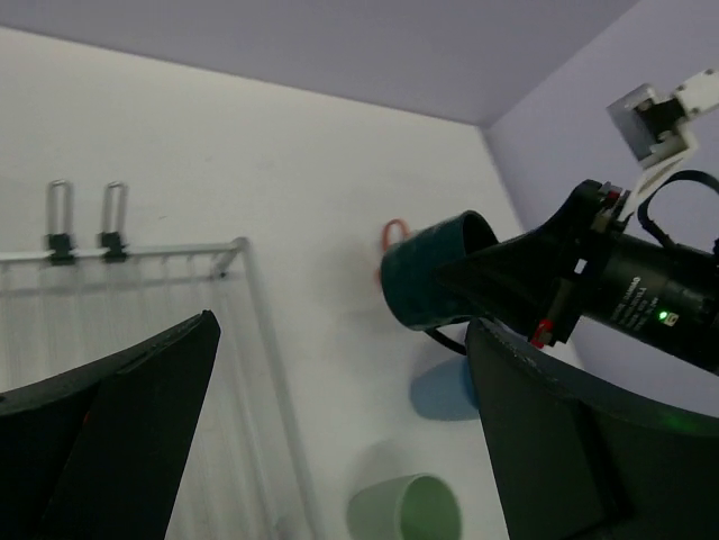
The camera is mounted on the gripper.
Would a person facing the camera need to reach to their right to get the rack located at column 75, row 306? yes
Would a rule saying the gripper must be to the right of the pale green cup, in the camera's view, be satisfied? no
